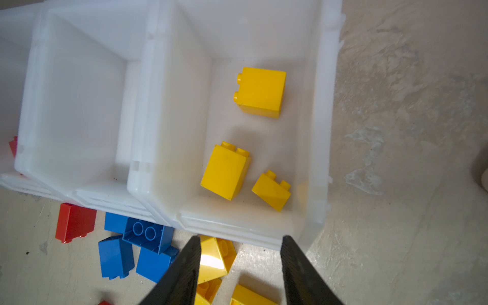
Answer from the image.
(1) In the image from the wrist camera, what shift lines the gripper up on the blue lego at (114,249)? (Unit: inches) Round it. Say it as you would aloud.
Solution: Six inches to the left, then four inches down
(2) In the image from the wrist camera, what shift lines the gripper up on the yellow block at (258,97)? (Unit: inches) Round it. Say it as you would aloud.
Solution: One inch to the right, then two inches up
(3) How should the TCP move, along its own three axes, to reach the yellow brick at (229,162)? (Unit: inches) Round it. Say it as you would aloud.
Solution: Zero inches to the left, then zero inches up, then three inches forward
